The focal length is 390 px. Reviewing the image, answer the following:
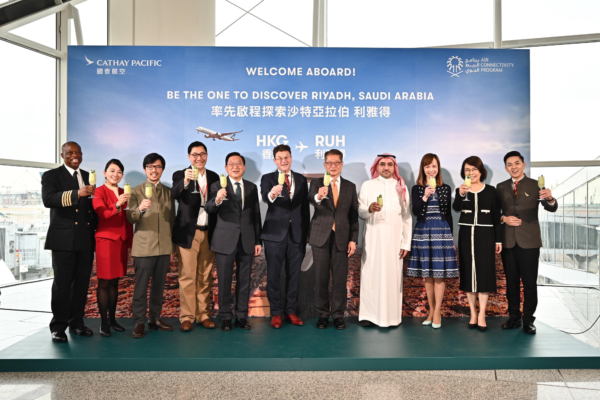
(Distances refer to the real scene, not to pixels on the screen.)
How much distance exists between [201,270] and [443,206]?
2.54 m

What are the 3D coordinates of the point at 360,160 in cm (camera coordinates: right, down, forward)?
(70, -45, 455)

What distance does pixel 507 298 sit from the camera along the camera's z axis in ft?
13.5

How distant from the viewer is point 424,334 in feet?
12.4

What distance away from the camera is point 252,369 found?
3162 mm

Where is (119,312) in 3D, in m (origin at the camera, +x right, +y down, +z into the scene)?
(-2.05, 1.28, 4.46)

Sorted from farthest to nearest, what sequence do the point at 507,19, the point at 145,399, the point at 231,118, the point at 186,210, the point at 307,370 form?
the point at 507,19 → the point at 231,118 → the point at 186,210 → the point at 307,370 → the point at 145,399

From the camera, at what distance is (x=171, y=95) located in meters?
4.52

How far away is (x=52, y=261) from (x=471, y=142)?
4.51m

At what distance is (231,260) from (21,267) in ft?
13.8

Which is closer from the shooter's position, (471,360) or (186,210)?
(471,360)

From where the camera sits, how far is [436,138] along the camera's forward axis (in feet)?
15.0

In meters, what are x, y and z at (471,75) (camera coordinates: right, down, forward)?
(2.02, -1.47, 4.62)

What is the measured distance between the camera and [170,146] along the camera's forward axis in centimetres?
450

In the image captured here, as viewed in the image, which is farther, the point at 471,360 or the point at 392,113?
the point at 392,113

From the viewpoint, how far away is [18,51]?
5438 mm

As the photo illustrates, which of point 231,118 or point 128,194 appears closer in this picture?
point 128,194

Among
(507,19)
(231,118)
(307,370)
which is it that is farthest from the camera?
(507,19)

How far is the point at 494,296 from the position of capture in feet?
15.0

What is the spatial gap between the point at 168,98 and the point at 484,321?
4161 millimetres

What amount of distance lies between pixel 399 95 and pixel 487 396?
3.19m

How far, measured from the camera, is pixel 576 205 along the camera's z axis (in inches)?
239

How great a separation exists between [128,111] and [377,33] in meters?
3.83
